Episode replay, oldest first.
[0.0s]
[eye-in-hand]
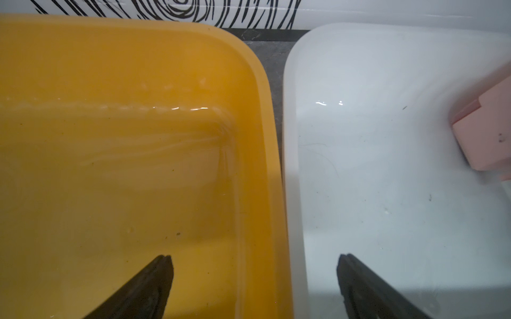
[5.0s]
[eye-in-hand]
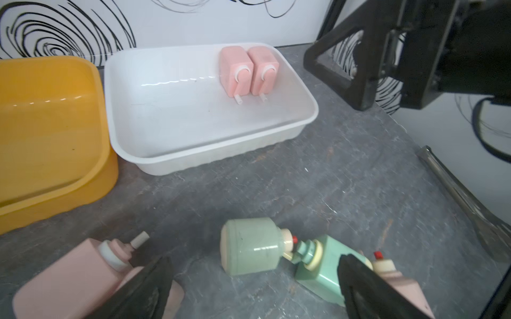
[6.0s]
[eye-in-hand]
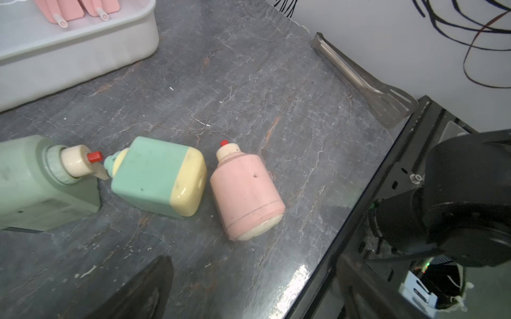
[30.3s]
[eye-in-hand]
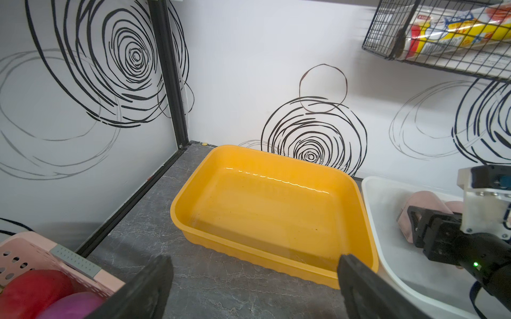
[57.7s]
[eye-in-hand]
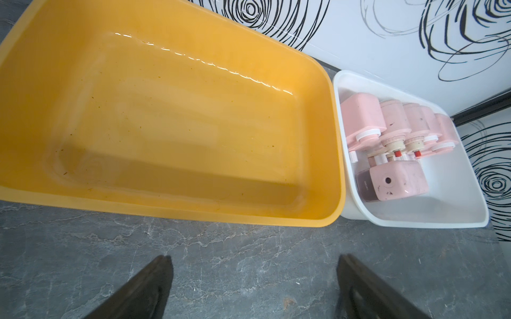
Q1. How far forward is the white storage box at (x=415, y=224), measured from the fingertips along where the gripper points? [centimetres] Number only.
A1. 12.9

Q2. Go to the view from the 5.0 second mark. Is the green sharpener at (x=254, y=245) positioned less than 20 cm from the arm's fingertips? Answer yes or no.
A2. yes

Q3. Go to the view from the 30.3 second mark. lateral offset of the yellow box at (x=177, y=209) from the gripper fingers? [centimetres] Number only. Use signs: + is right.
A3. -13.6

